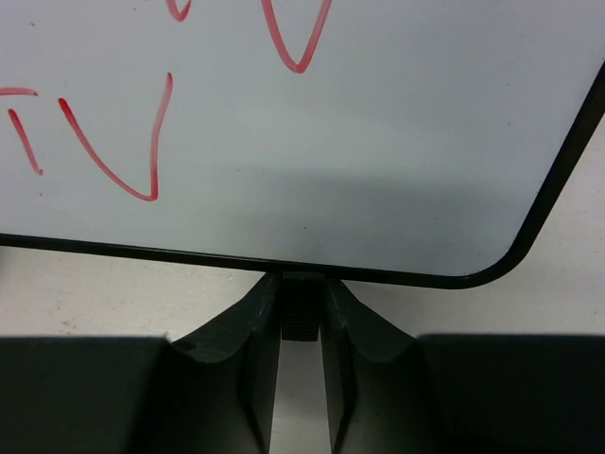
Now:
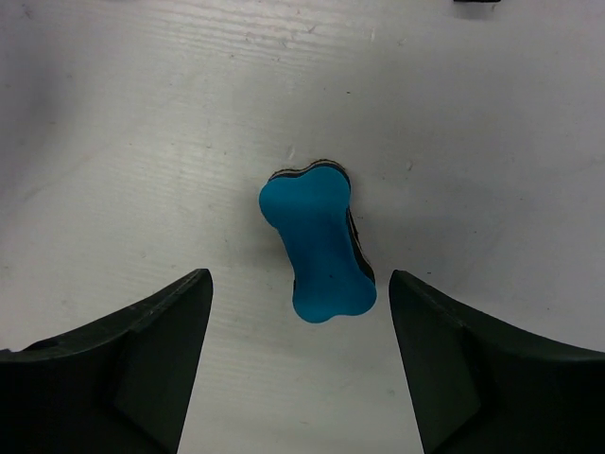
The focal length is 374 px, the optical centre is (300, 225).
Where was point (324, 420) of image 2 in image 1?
out of view
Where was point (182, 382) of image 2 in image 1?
on the gripper
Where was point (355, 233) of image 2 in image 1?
out of view
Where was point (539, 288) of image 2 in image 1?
out of view
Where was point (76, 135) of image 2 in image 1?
out of view
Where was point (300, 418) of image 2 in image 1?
out of view
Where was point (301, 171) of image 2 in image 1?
out of view
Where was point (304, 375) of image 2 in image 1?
out of view
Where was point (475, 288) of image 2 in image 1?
out of view
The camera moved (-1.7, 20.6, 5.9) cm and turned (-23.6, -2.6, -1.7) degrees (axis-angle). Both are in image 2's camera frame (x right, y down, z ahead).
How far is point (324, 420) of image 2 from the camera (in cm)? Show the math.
In image 1: out of view, so can't triangulate
Depth by eye ≈ 22.4 cm
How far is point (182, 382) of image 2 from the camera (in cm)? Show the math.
In image 1: it moves with the camera, so can't triangulate
Depth by eye ≈ 11.6 cm
